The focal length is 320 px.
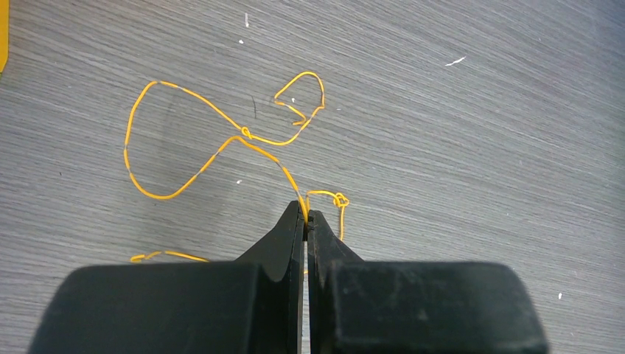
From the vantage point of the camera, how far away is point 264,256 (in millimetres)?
87

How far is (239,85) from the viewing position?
227mm

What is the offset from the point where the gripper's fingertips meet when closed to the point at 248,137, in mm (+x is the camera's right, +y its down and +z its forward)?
(-42, -47, 76)

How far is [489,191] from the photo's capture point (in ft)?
0.932

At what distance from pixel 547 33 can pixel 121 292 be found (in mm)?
426

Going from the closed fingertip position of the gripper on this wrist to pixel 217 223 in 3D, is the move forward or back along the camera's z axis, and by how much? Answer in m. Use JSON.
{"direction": "forward", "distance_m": 0.065}

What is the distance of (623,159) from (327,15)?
1.161 ft

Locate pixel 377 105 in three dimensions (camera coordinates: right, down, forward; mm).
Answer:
(53, -59, 259)

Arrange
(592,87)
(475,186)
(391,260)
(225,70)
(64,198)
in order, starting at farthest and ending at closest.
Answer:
(592,87) > (475,186) > (391,260) > (225,70) > (64,198)

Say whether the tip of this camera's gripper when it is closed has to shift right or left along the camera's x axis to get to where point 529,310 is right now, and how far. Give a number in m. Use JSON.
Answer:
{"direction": "right", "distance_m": 0.025}

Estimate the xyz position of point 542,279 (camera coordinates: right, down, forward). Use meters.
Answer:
(0.215, 0.094, 0.293)

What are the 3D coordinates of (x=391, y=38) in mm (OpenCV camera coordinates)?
(67, -118, 269)

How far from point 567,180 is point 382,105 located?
213 millimetres

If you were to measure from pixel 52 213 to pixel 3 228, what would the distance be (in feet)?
0.079

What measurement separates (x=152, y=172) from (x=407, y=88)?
20.8cm

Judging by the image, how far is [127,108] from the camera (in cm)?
20.4

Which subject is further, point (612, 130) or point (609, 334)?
point (612, 130)

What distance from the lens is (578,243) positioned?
31.1 centimetres

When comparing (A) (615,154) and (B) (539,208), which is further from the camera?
(A) (615,154)

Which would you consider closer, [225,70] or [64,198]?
[64,198]

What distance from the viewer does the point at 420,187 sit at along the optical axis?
26.4 centimetres

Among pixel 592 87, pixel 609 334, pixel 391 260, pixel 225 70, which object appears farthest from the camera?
pixel 592 87

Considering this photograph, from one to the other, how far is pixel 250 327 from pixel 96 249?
0.203 m

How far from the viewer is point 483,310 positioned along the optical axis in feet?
0.104

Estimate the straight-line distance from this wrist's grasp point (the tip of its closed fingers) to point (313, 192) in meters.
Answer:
0.087

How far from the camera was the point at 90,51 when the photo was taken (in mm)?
201

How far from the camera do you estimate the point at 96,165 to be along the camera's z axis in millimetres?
196
